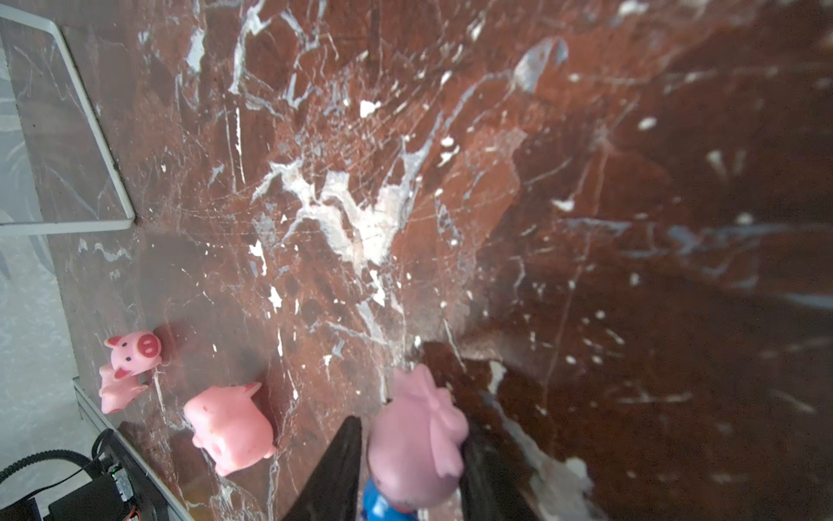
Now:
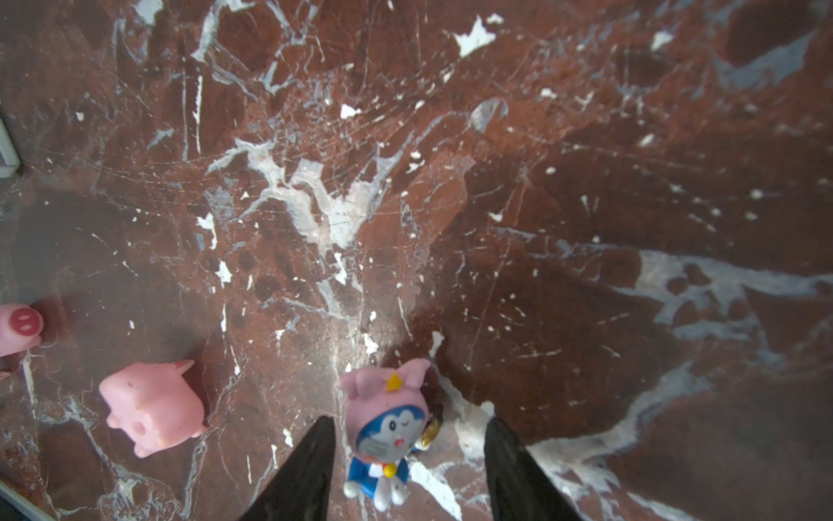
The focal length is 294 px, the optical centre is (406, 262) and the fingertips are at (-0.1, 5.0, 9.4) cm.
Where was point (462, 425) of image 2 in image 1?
[542, 485]
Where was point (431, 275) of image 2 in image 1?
[481, 291]
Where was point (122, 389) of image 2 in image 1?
[199, 413]
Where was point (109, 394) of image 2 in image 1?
[191, 416]
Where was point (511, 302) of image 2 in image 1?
[599, 323]
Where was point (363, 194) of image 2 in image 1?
[393, 200]
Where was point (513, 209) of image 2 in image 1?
[590, 190]
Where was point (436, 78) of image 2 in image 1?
[463, 38]
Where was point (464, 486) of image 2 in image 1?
out of view
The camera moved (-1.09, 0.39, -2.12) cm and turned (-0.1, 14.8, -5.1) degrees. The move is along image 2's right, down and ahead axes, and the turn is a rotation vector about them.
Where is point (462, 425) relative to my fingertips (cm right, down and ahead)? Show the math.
Same point in image 1: (542, 485)
Lens distortion: small
Corrected for the turn = (542, 485) rotated by (0.1, -14.8, 5.1) degrees = (440, 476)
Parallax in y = 476 - 425 = 51 px
Pixels from centre = 476 - 262 = 214 px
Depth = (focal length × move down - pixels from centre × move ahead) / parallax = (294 × 0.39 - 214 × (-2.12)) / 51 = (114.66 - (-453.68)) / 51 = 568.34 / 51 = 11.1 cm
Right of the camera ≈ 2.2 cm
Down from the camera ≈ 5.7 cm
From the fingertips = (right, down, depth) - fingertips = (2.2, 5.7, 11.1) - (-0.1, 5.0, 9.4) = (2.3, 0.7, 1.7) cm
If I closed now, would that point be between the fingertips? maybe
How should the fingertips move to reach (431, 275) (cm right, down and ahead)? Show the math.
Same point in image 1: (481, 291)
Lens distortion: small
Corrected for the turn = (481, 291) rotated by (0.1, -14.8, 5.1) degrees = (401, 293)
Parallax in x = 401 - 431 = -30 px
Pixels from centre = 401 - 406 = -5 px
Depth = (focal length × move right - pixels from centre × move ahead) / parallax = (294 × (-1.09) - (-5) × (-2.12)) / (-30) = (-320.46 - 10.6) / (-30) = -331.06 / (-30) = 11.0 cm
Right of the camera = (x - centre x) × depth / focal length = (431 - 406) × 11.0 / 294 = 0.9 cm
Down from the camera = (y - centre y) × depth / focal length = (275 - 262) × 11.0 / 294 = 0.5 cm
From the fingertips = (right, down, depth) - fingertips = (0.9, 0.5, 11.0) - (-0.1, 5.0, 9.4) = (1.0, -4.5, 1.6) cm
If I closed now, would that point be between the fingertips? no
